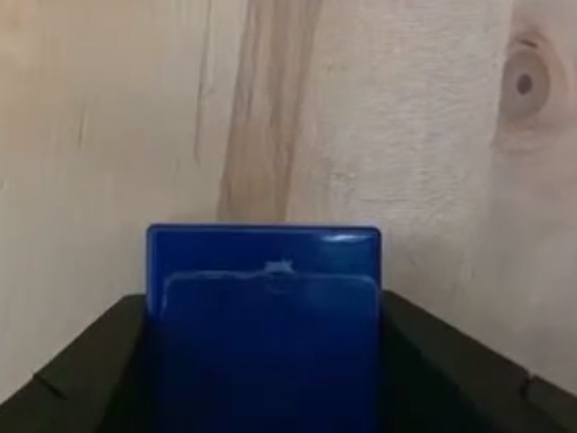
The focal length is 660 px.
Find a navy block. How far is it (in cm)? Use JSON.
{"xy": [263, 381], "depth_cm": 8.4}
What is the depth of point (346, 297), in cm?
8.4
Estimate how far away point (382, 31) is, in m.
0.098
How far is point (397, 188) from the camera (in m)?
0.099
